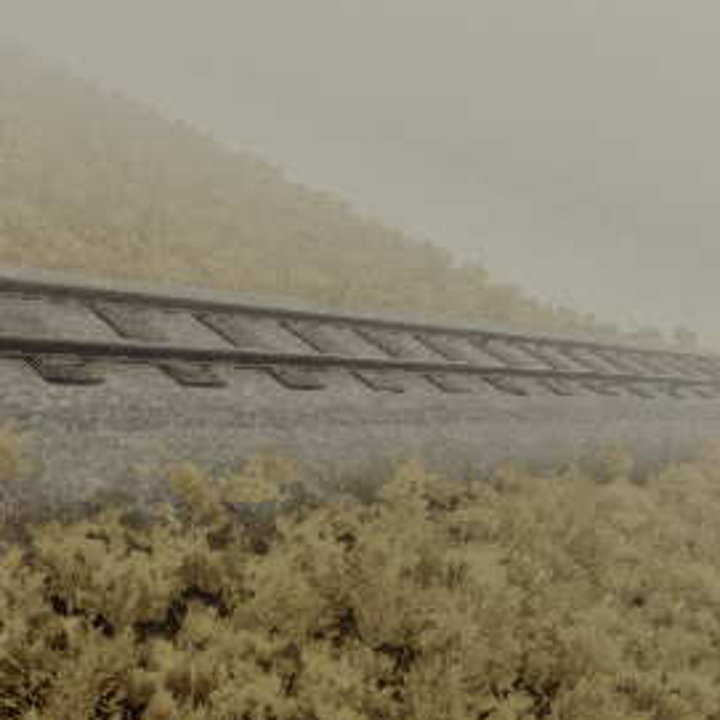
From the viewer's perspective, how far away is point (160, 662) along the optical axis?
17.5 ft

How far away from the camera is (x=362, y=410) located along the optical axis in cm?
969

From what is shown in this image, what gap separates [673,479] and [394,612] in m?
6.53

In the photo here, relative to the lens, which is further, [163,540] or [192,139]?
[192,139]

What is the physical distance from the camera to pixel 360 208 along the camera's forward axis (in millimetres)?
34051

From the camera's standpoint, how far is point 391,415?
389 inches

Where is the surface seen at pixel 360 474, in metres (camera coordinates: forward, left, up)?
(8.42, -0.04, -1.15)

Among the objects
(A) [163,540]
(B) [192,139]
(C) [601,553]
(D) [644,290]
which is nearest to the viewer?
(A) [163,540]

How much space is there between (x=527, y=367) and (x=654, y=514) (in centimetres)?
339

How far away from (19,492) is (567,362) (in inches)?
414

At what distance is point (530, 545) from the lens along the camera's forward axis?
8.25 m

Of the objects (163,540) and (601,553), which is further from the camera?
(601,553)

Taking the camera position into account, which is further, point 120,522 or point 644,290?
point 644,290

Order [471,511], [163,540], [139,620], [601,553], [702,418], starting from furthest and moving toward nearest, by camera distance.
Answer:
[702,418] → [601,553] → [471,511] → [163,540] → [139,620]

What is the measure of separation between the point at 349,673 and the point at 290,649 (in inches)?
28.0

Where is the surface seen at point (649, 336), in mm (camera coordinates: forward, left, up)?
(21412, -7526, 607)

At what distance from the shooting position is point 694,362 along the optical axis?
18.8 m

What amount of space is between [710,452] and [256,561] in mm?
9106

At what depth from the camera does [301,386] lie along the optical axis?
31.3 ft
